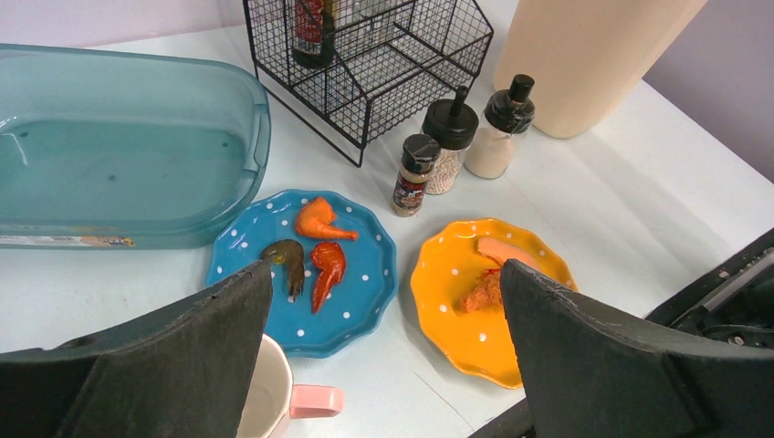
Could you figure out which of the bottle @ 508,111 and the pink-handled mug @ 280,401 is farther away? bottle
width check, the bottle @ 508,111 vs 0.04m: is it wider Yes
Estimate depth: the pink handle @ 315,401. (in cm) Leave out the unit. 27.4
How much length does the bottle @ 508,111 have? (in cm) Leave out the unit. 14.5
